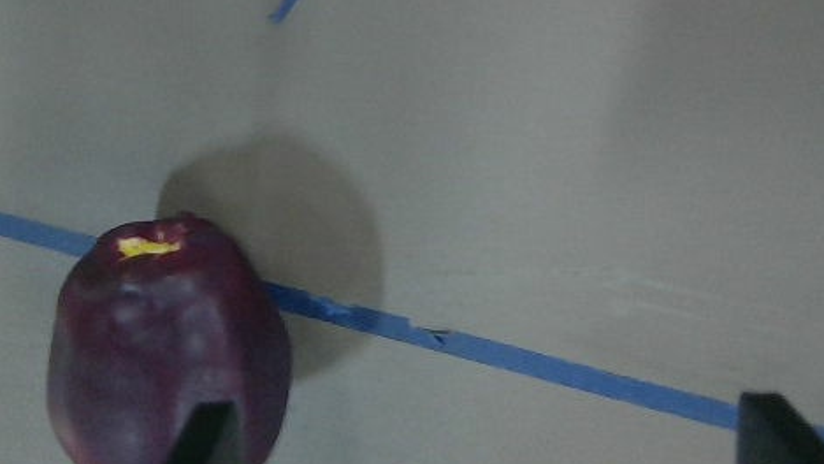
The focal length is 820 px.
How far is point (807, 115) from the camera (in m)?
0.239
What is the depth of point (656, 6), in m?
0.237
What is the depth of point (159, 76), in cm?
27.6
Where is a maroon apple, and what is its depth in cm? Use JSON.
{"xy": [167, 326], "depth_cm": 25.2}
